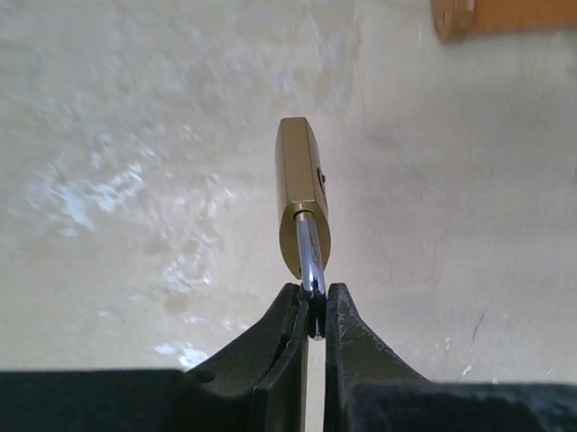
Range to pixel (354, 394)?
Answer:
about 0.032 m
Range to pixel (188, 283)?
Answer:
about 0.277 m
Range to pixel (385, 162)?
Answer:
about 0.261 m
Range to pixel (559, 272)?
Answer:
about 0.260 m
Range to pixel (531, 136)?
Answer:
about 0.253 m
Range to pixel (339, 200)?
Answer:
about 0.265 m
